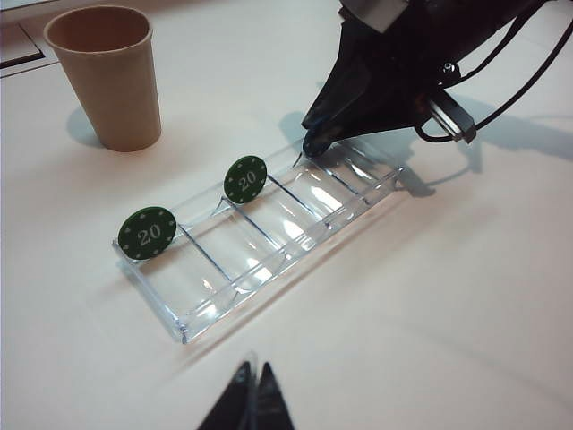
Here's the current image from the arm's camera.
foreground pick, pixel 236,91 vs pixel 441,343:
Pixel 441,343
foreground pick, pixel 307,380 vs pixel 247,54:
Pixel 307,380
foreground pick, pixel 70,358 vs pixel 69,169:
Pixel 70,358
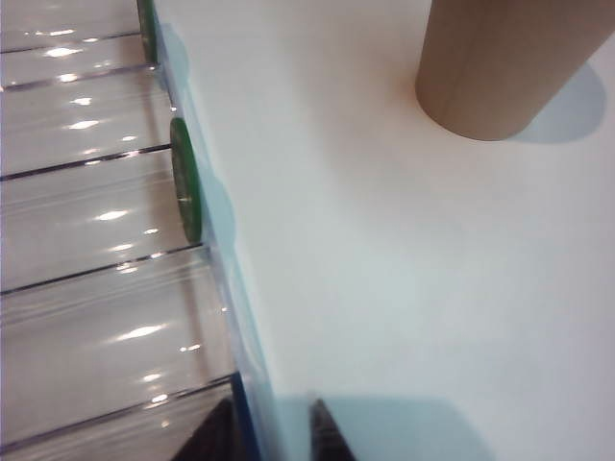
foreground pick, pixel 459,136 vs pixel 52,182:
Pixel 52,182
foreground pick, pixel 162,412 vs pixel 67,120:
Pixel 162,412
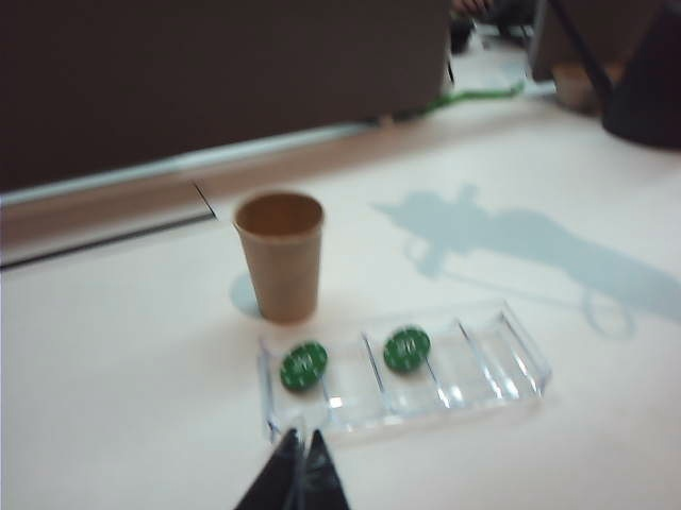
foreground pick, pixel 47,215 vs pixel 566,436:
Pixel 566,436
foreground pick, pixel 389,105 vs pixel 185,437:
Pixel 185,437
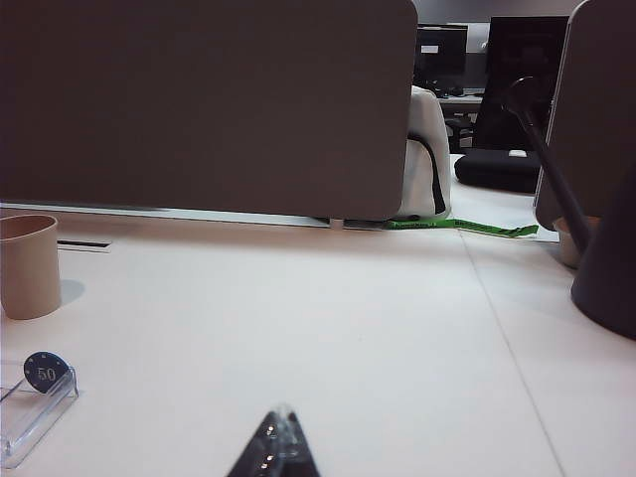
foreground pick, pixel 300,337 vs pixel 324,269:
Pixel 300,337
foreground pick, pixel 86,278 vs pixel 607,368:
Pixel 607,368
